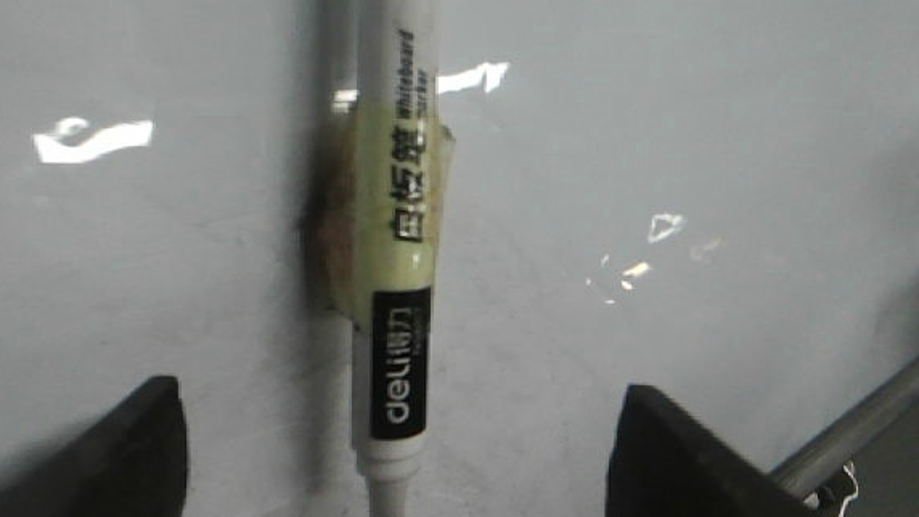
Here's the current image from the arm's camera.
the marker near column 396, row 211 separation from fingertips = 4 centimetres
